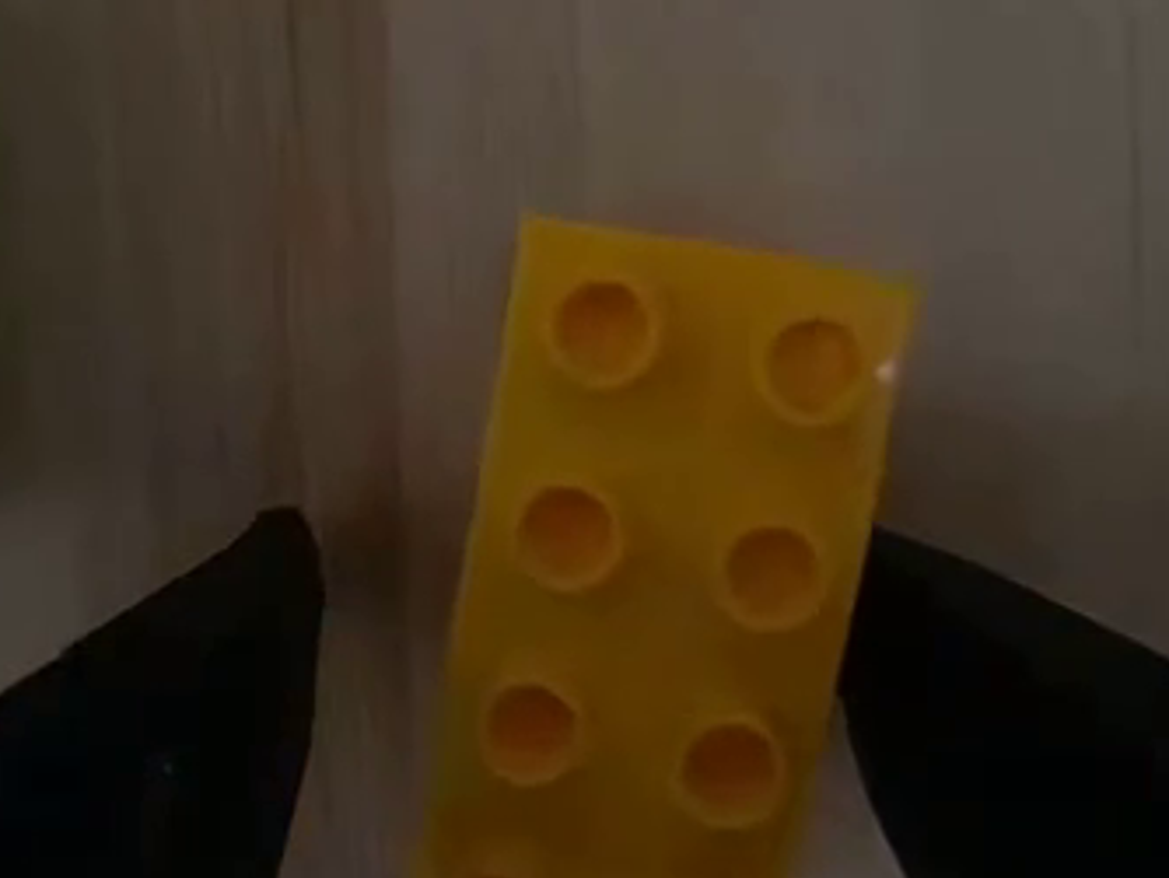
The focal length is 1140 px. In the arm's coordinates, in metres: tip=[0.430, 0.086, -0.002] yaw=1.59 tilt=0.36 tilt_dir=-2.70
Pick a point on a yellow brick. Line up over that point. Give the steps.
Yellow brick: pixel (673, 596)
Going straight down, the gripper lands at: (592, 574)
Gap right in the picture ≈ 0.007 m
Gap up in the picture ≈ 0.004 m
Picture right, in the arm's axes = (cos(yaw), sin(yaw)) = (cos(1.59), sin(1.59)) = (-0.019, 1.000)
Picture up, in the arm's axes = (-sin(yaw), cos(yaw)) = (-1.000, -0.019)
Move = gap right × picture right + gap up × picture up = 0.007 × (-0.019, 1.000) + 0.004 × (-1.000, -0.019) = (-0.004, 0.007) m
Target = tip + move = (0.430, 0.086) + (-0.004, 0.007) = (0.426, 0.093) m
Length of the move = √((-0.004)² + 0.007²) = 0.008 m
Lined up before the move (within 0.02 m)? 0.008 < 0.02, so yes
